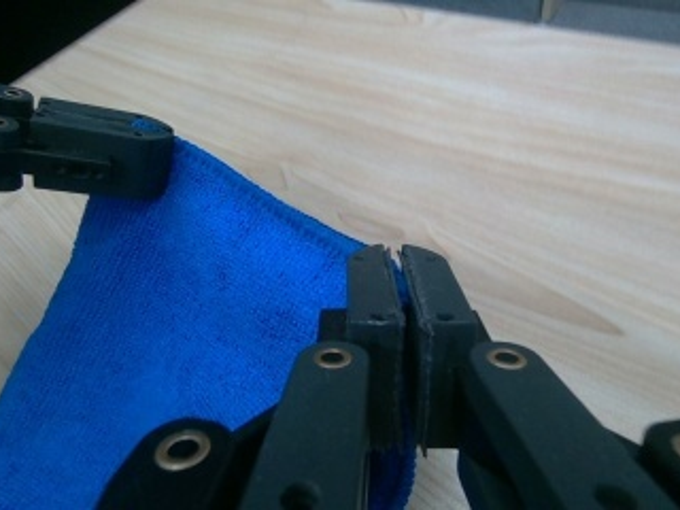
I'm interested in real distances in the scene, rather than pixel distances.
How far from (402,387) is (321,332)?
0.69 inches

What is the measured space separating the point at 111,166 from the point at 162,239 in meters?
0.03

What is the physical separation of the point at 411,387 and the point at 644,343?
12.8 cm

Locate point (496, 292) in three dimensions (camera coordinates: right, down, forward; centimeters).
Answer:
(6.4, 1.5, 18.8)

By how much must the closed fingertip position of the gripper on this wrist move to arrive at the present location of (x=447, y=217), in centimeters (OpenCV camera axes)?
(3.8, -2.4, 10.5)

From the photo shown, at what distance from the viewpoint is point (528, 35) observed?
28.9 centimetres

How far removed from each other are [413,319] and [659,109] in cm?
22.5

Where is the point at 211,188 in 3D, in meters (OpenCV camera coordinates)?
(-0.044, -0.023, 0.161)

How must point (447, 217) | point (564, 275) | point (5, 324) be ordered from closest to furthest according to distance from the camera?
point (564, 275), point (447, 217), point (5, 324)

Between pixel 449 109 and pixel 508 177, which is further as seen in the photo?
pixel 449 109

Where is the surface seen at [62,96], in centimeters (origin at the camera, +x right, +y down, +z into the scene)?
(-22.2, -12.7, 37.4)

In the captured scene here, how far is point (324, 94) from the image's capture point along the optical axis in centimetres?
29.8

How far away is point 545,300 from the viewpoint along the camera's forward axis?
7.14 inches

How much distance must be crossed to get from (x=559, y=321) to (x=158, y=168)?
15.7 cm

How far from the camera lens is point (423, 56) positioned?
11.75 inches

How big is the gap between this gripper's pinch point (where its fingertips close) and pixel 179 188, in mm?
92

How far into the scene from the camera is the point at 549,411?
0.06 m

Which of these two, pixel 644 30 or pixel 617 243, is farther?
pixel 644 30

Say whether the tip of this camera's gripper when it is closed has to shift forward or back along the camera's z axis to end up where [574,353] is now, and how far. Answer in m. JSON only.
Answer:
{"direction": "forward", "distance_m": 0.055}

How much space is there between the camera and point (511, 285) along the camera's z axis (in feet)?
0.62

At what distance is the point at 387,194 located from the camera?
0.23 m

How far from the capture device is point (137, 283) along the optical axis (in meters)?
0.17

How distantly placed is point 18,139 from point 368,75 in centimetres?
21.6

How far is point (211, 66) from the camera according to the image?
35.0 cm

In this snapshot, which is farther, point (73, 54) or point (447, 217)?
point (73, 54)

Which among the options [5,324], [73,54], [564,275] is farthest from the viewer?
[73,54]

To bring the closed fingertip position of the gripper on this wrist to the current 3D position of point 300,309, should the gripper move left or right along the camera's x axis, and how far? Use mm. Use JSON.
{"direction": "left", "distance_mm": 24}
